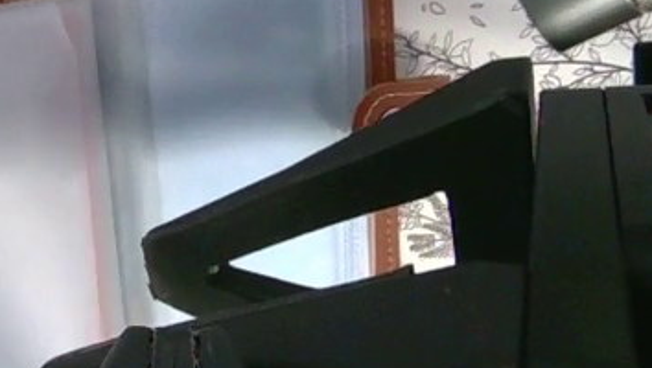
### Tell me how far it is between the surface at <555, 201> and the surface at <481, 363>. Measure in cm. Number only.
2.8

### Tell me how far it is between the surface at <520, 243> and the surface at <242, 100>. Measure in cm. Number only.
8.1

### Tell me how far it is between the surface at <454, 159> and the surface at <253, 287>. Measure in cm. Number only.
4.8

### In this image, which is closer: the surface at <481, 363> or the surface at <555, 201>?
surface at <481, 363>

